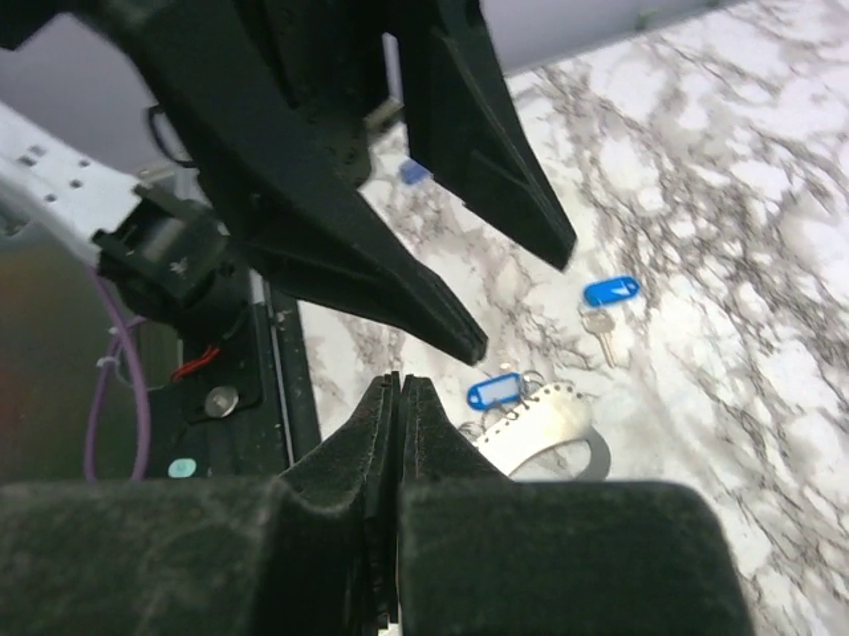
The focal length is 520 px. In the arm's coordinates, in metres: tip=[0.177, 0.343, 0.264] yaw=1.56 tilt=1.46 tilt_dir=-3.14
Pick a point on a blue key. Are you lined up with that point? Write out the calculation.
Blue key: pixel (614, 290)
Where the gripper would land, going straight down: (477, 549)
Error right in the image ≈ 0.131 m
Error up in the image ≈ 0.198 m
Image right, in the arm's axes = (cos(yaw), sin(yaw)) = (cos(1.56), sin(1.56)) = (0.011, 1.000)
Image up, in the arm's axes = (-sin(yaw), cos(yaw)) = (-1.000, 0.011)
Move = error right * image right + error up * image up = 0.131 * (0.011, 1.000) + 0.198 * (-1.000, 0.011) = (-0.197, 0.133) m
Goal = tip + move = (0.177, 0.343) + (-0.197, 0.133) = (-0.020, 0.476) m
Length of the move = sqrt((-0.197)^2 + 0.133^2) = 0.238 m
Lined up (within 0.02 m)? 0.238 >= 0.02, so no
